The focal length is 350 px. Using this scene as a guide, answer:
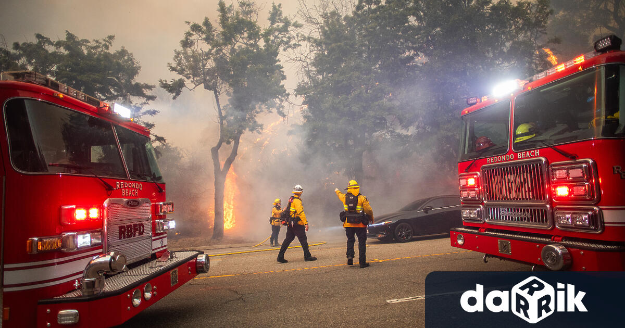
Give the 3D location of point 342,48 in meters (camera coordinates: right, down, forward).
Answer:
(1.63, -6.30, 19.27)

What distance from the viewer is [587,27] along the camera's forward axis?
30094 mm

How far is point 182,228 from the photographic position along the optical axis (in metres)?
22.9

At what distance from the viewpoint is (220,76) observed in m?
19.1

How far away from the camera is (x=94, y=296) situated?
9.59 feet

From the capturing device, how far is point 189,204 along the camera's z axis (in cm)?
2575

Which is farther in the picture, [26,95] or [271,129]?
[271,129]

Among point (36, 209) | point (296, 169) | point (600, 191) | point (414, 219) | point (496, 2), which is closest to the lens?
point (36, 209)

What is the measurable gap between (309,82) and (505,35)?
1087 cm

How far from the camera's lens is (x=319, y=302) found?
4.89 m

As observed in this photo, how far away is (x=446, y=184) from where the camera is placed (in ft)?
77.6

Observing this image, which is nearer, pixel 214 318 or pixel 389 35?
pixel 214 318

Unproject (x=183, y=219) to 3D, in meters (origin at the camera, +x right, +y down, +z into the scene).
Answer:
(-9.05, 3.91, 24.77)

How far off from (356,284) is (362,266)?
1.39 m

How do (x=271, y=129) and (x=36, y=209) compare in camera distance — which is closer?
(x=36, y=209)

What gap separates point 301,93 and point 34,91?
17.5m

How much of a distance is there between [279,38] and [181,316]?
58.0 feet

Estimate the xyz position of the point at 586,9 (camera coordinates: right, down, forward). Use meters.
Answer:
(23.32, -13.13, 30.12)

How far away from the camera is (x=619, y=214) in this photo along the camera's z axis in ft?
12.0

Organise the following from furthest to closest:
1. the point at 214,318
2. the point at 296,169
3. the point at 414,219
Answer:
1. the point at 296,169
2. the point at 414,219
3. the point at 214,318

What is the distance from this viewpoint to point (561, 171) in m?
4.19

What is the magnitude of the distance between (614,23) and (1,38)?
1606 inches

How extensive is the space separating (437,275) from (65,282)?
531cm
